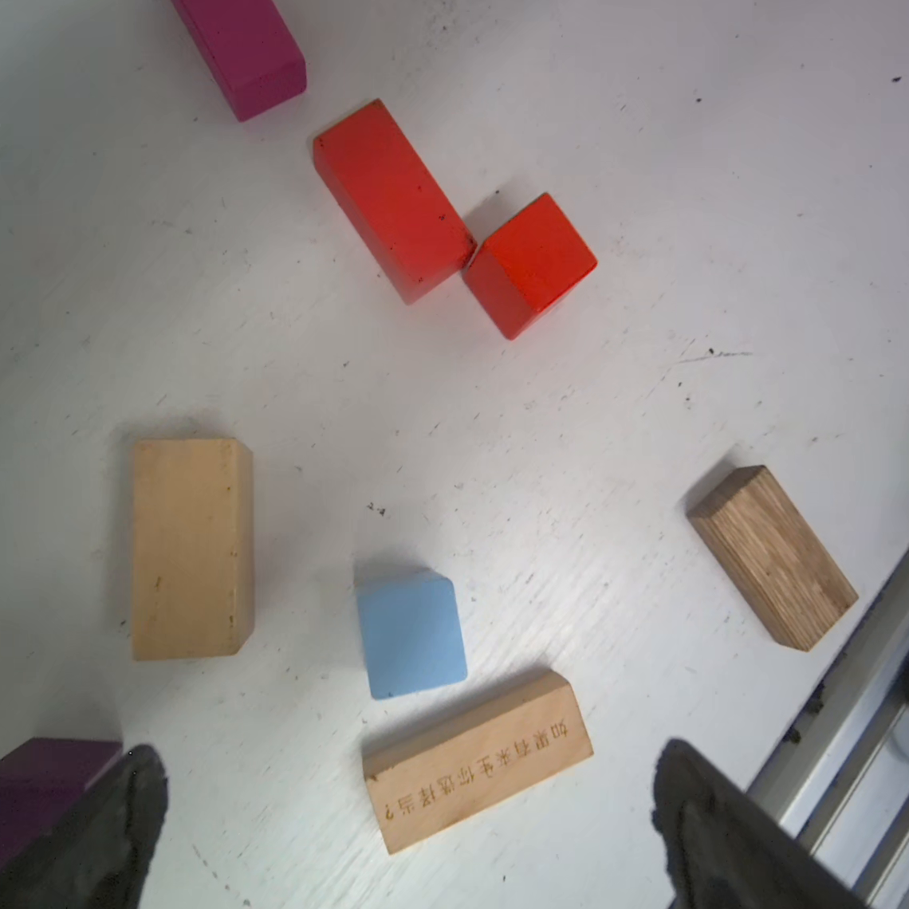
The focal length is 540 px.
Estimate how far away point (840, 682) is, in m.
0.213
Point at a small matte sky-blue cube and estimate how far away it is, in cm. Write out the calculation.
Pixel: (408, 611)
Edge pixels: (362, 642), (459, 625)
Size in the image = sqrt((459 - 362)^2 + (642 - 625)^2) = 98 px
Physical size: about 3.0 cm
Distance from the camera = focal length * physical size / size in the image = 540 * 3.0 / 98 = 16.5 cm
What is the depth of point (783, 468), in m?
0.215
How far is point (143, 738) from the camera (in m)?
0.177
